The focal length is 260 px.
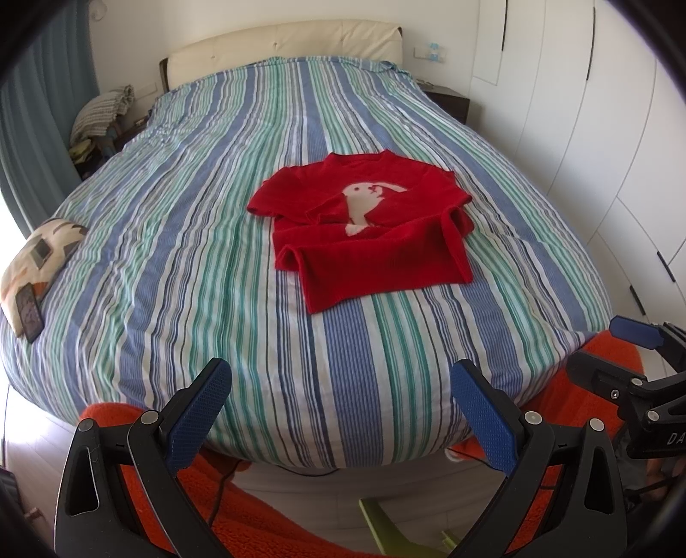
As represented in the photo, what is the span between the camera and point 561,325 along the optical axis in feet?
1.05

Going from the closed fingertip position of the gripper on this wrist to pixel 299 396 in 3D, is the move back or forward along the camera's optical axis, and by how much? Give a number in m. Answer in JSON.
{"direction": "forward", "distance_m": 0.160}

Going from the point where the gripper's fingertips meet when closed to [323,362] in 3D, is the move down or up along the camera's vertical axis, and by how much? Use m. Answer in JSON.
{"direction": "down", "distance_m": 0.057}

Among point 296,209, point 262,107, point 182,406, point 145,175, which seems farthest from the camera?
point 262,107

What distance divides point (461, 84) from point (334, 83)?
47.83 inches

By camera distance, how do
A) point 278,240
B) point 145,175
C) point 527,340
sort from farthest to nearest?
1. point 145,175
2. point 278,240
3. point 527,340

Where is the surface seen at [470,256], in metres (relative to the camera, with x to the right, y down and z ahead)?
(0.222, -0.049, 0.408)

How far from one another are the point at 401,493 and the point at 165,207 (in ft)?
3.07

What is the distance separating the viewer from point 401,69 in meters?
1.28

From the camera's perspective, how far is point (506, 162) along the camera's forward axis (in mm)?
613

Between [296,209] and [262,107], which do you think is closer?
[296,209]

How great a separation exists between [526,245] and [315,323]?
0.42m

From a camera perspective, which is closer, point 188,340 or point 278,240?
point 188,340

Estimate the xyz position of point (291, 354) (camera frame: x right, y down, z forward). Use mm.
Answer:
(-58, 84, 315)

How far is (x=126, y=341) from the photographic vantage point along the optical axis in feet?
1.01

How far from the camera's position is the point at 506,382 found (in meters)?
0.29

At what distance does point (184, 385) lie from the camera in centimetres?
28.6

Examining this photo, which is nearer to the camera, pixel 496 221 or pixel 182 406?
pixel 182 406

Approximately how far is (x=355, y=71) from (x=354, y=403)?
1669mm

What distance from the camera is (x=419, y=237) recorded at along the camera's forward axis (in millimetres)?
374

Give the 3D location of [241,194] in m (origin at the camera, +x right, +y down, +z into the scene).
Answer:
(-0.209, -0.196, 0.520)

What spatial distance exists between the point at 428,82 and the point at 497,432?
2.24m

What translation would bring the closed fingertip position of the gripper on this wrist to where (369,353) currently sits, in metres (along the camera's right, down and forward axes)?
(0.038, 0.047, 0.183)

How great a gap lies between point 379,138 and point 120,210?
0.77 m

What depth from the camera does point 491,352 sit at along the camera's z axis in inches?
12.23

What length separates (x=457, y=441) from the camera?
333 mm

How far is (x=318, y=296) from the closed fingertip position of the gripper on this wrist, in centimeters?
21.9
